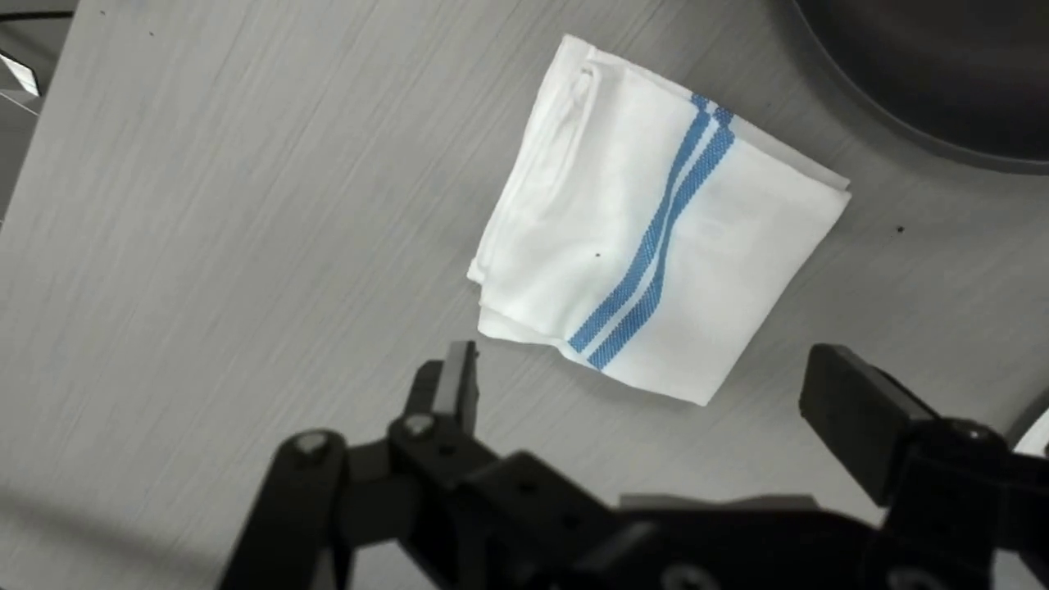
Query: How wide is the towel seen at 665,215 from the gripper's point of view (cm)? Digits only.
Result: 15.9
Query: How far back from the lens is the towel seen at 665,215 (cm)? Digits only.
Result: 30.2
